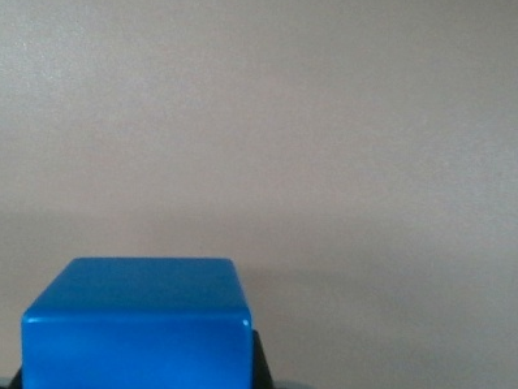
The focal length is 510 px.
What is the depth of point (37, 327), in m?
0.107
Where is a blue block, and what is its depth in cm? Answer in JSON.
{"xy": [139, 344], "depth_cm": 10.7}
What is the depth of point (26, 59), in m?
0.249
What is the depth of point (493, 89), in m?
0.238
